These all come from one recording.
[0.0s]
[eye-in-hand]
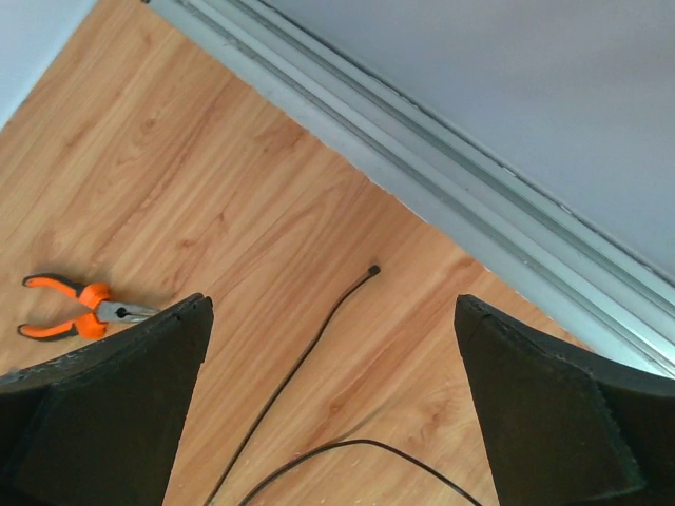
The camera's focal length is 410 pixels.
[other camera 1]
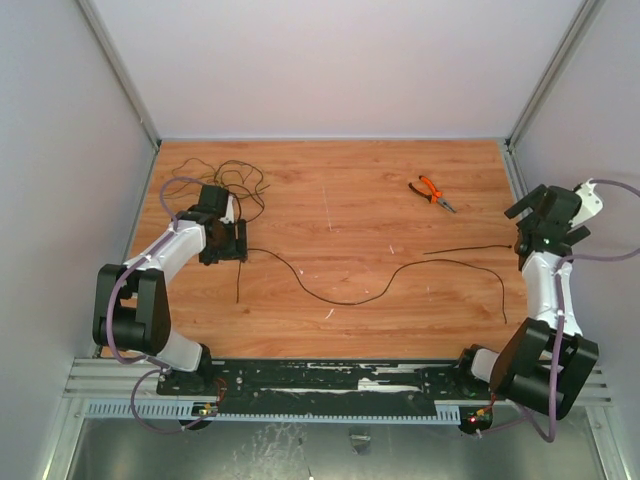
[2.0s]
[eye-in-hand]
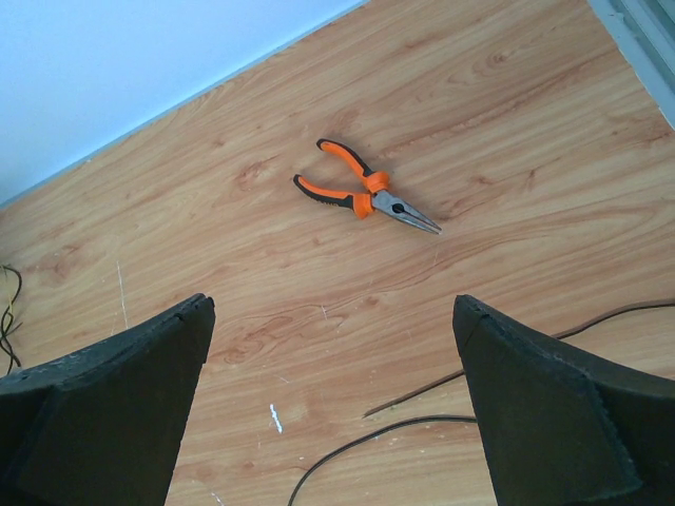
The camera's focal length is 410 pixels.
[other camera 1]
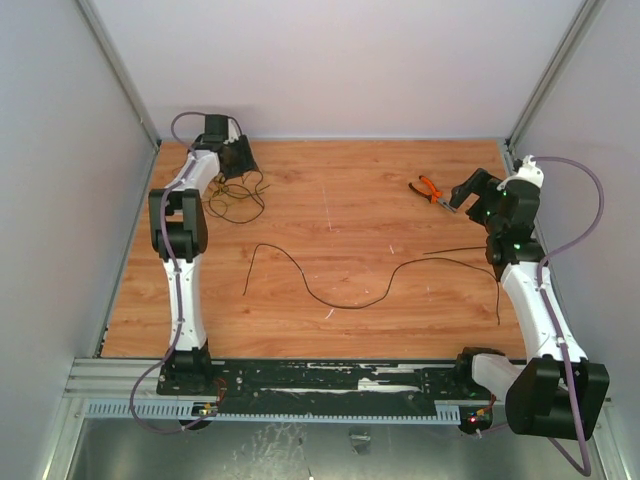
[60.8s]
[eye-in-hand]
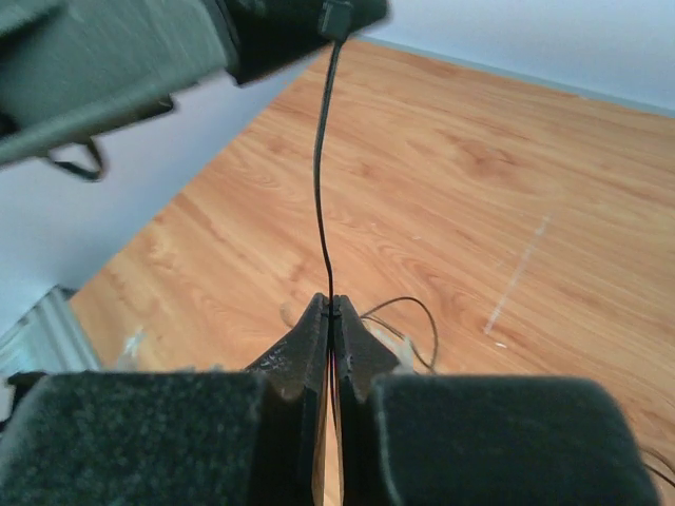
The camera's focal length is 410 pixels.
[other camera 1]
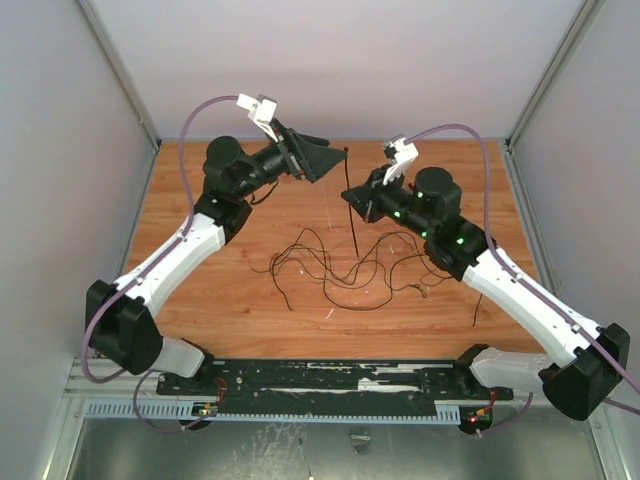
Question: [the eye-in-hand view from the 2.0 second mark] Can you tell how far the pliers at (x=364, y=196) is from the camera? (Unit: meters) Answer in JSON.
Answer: {"answer_m": 0.371}

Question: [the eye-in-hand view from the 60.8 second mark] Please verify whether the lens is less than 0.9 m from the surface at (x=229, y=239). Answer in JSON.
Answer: {"answer": true}

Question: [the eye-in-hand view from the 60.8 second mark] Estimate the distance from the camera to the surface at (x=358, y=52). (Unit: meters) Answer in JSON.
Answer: {"answer_m": 0.770}

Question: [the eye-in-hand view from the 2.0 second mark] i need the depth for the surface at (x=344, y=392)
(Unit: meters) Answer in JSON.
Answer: {"answer_m": 0.348}

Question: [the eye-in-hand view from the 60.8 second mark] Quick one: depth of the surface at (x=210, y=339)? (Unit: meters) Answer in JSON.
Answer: {"answer_m": 0.548}

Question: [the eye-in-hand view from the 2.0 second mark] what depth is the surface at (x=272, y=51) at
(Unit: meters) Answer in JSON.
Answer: {"answer_m": 0.512}

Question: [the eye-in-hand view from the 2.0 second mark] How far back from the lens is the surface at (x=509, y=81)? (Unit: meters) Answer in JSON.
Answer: {"answer_m": 0.369}

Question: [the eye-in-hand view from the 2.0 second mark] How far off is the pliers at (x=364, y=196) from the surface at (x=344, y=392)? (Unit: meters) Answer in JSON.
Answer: {"answer_m": 0.172}

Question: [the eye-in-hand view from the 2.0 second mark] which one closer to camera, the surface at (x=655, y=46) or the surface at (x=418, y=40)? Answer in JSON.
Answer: {"answer": "surface at (x=655, y=46)"}

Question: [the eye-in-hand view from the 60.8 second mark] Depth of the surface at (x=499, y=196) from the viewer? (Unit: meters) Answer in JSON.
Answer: {"answer_m": 0.509}

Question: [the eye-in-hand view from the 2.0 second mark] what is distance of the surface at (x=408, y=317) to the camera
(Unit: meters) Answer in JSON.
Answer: {"answer_m": 0.345}

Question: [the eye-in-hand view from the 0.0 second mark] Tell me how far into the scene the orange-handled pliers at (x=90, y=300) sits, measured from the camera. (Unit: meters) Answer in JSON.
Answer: {"answer_m": 0.343}

